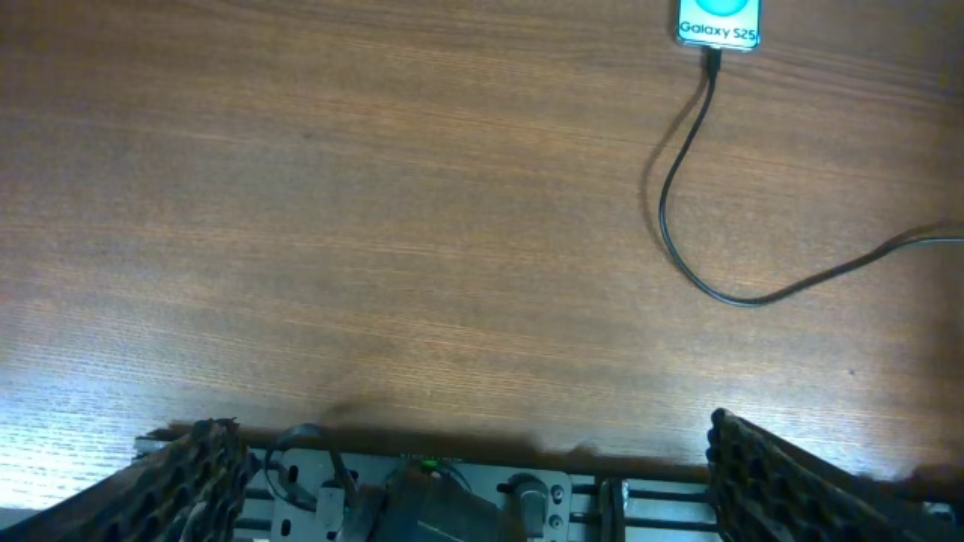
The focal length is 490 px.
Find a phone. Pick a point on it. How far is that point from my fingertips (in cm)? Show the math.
Where the fingertips would meet: at (478, 445), depth ≈ 9.5 cm
Phone: at (717, 23), depth ≈ 40.1 cm
Ahead = object depth − fingertip depth = 40.1 − 9.5 = 30.6 cm
Right of the fingertips ≈ 19.5 cm
Down from the fingertips ≈ -24.0 cm
Total distance = √(ahead² + right² + down²) = √(30.6² + 19.5² + (-24.0)²) = 43.5 cm
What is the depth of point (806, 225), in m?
0.40
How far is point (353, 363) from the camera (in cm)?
36.2
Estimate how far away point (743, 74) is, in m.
0.41
